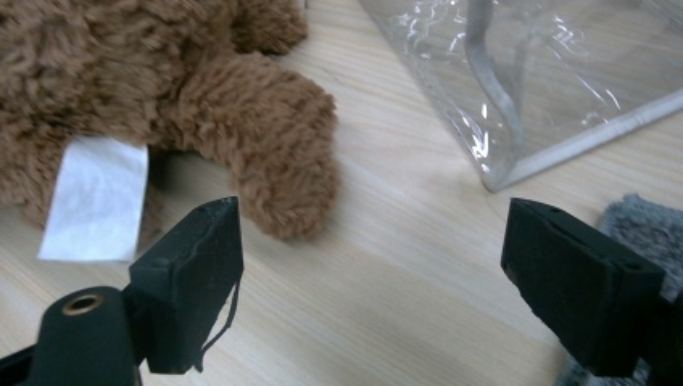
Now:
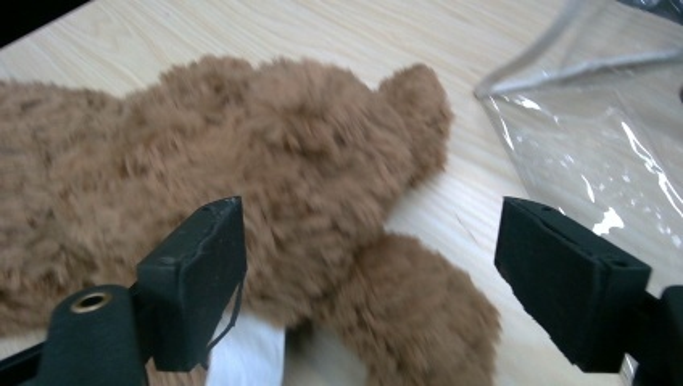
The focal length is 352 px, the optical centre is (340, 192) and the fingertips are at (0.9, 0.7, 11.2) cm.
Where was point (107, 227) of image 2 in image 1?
out of view
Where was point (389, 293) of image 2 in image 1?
[223, 81]
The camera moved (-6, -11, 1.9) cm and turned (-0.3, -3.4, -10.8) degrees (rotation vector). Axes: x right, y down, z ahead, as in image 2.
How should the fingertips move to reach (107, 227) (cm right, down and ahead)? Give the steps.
Same point in image 1: out of view, so can't triangulate
Depth ≈ 16.9 cm
Right of the camera ≈ -11.4 cm
Down from the camera ≈ 1.7 cm
From the fingertips = (right, down, depth) − fingertips = (-11.4, 1.7, 16.9) − (0.9, 0.7, 11.2) = (-12.3, 1.0, 5.7) cm
Is that point where the fingertips would close? no
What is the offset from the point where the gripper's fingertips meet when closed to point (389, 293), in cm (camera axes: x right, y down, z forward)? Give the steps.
Same point in image 1: (223, 81)
Lens distortion: small
Without the rotation = (223, 81) rotated by (0.3, 3.4, 10.8) degrees = (268, 63)
Shift in y = 63 − 293 = -230 px
Pixels from centre = 63 − 192 = -129 px
Depth = (focal length × move down − pixels from centre × move ahead) / shift = (352 × (-11) − (-129) × 1.9) / (-230) = (-3872 − (-245.1)) / (-230) = -3626.9 / (-230) = 15.8 cm
Right of the camera = (x − centre x) × depth / focal length = (389 − 340) × 15.8 / 352 = 2.2 cm
Down from the camera = (y − centre y) × depth / focal length = (293 − 192) × 15.8 / 352 = 4.5 cm
From the fingertips = (right, down, depth) − fingertips = (2.2, 4.5, 15.8) − (0.9, 0.7, 11.2) = (1.3, 3.8, 4.6) cm
Is that point where the fingertips would close? no
